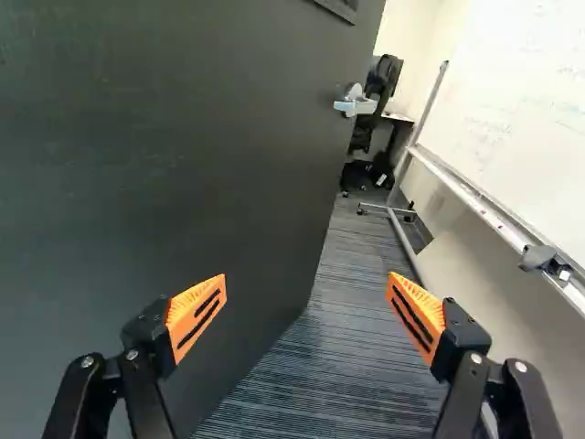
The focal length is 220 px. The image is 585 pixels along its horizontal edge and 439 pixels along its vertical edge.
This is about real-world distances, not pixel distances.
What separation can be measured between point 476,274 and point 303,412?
39.02 inches

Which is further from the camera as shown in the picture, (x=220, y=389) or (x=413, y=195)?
(x=413, y=195)

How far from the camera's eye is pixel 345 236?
1771 millimetres

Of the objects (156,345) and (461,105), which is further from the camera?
(461,105)

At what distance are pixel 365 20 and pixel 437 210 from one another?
1481 millimetres

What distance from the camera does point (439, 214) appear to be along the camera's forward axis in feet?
5.272

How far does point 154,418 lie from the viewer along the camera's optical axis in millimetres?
79

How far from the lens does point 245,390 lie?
0.854m

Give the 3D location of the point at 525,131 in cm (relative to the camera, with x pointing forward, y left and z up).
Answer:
(79.8, -84.4, 36.5)

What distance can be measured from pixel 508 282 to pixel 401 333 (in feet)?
1.747

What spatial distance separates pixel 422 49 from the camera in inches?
88.48

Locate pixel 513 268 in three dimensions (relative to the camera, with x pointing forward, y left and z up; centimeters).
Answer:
(87.0, -86.2, -16.2)

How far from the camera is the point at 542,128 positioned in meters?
0.731

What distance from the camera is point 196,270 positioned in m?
0.408

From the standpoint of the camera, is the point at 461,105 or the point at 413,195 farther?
the point at 413,195

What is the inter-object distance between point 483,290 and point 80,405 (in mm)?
1316

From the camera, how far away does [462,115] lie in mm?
1163

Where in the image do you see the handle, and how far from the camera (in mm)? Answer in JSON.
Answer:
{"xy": [356, 103], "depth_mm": 559}
